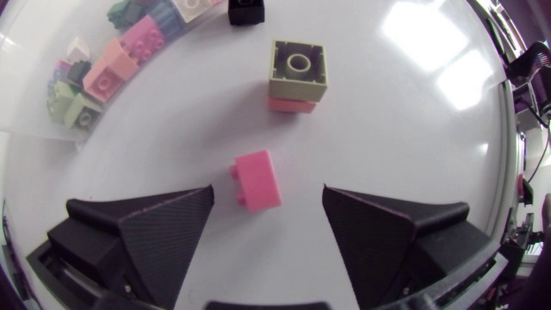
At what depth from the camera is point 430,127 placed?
0.469ft

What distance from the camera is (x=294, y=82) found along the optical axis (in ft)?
0.322

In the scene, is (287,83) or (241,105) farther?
(241,105)

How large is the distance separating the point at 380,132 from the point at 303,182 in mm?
78

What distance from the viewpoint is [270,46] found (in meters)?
0.155

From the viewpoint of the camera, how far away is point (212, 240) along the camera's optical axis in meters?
0.124

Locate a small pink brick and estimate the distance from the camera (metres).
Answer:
(257, 179), 0.103 metres

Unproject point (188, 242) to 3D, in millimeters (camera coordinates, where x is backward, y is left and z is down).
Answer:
(-74, 35, 46)

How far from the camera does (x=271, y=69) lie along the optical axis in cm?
10.0

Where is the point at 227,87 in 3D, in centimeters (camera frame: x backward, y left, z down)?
(-14.7, 3.1, -4.1)

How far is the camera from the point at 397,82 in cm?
15.1

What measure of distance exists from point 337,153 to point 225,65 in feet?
0.370

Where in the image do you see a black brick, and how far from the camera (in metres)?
[247,10], 0.140 metres

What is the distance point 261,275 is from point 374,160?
0.123 metres

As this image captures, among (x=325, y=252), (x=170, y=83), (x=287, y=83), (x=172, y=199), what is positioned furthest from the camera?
(x=170, y=83)

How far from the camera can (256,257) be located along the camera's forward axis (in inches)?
4.83

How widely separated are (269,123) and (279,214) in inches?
2.58

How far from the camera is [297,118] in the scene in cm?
14.2

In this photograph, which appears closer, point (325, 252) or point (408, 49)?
point (325, 252)
